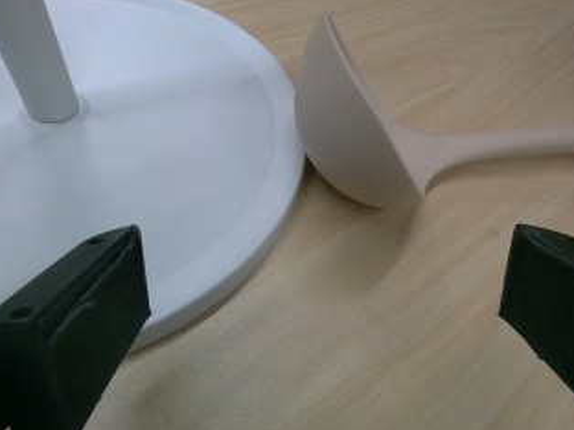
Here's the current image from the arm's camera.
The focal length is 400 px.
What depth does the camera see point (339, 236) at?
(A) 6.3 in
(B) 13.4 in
A
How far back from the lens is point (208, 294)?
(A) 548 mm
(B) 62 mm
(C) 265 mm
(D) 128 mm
D
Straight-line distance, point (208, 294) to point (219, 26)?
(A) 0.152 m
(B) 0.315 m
A
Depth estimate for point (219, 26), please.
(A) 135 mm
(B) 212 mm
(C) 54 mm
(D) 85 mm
B
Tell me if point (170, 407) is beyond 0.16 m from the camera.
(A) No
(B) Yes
A
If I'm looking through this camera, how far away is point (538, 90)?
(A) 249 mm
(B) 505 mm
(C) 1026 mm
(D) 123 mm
A
